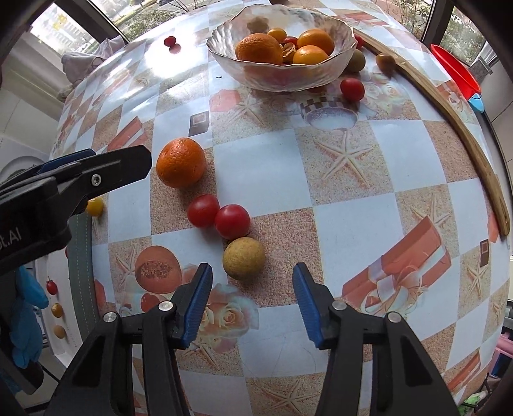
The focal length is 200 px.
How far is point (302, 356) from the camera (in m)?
0.114
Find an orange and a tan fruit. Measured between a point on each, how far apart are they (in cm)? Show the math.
Orange: at (180, 166), depth: about 12.1 cm
Tan fruit: at (244, 254), depth: about 11.0 cm
Offset across the image: about 6.9 cm
Depth offset = 12.1 - 11.0 = 1.1 cm
Distance = sqrt(offset across the image^2 + depth offset^2) = sqrt(6.9^2 + 1.1^2) = 7.0 cm
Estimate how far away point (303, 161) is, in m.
0.133
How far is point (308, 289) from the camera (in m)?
0.086
